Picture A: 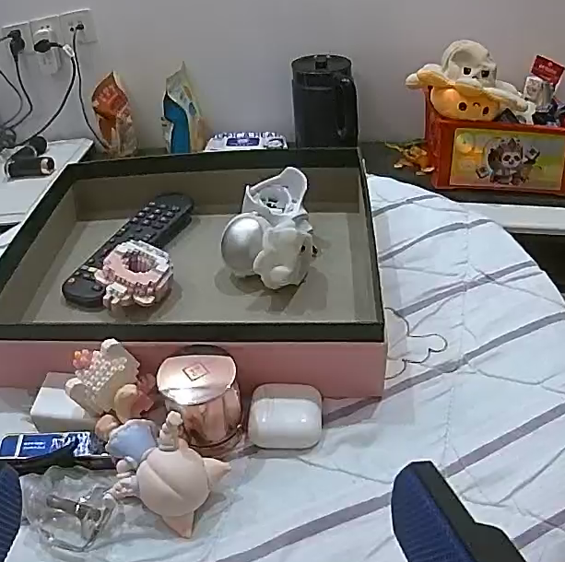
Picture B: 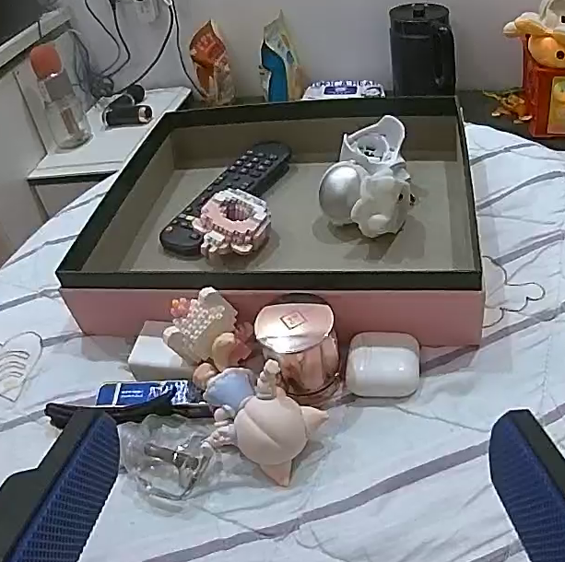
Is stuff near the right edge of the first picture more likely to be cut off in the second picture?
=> yes
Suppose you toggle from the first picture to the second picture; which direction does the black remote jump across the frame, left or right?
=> right
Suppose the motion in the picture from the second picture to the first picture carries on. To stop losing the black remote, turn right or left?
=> left
